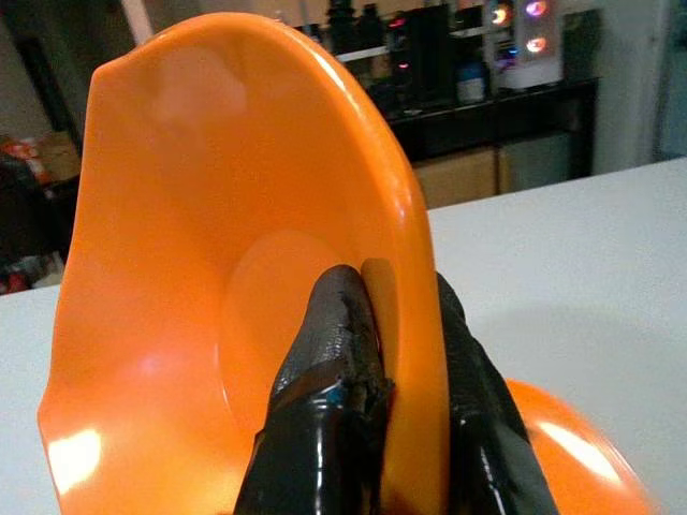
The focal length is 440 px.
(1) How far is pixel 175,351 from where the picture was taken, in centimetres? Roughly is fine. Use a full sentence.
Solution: The estimated depth of pixel 175,351 from the camera is 19 cm.
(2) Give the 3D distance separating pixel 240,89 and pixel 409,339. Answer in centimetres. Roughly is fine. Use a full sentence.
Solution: The estimated distance from pixel 409,339 to pixel 240,89 is 7 cm.
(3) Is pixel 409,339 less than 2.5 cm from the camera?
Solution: No
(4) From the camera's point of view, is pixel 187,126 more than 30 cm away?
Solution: No
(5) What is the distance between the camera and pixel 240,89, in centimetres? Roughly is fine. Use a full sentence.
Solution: From the lens, pixel 240,89 is about 10 cm away.
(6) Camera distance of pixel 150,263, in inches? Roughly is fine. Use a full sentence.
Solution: Pixel 150,263 has a depth from the camera of 7 in.
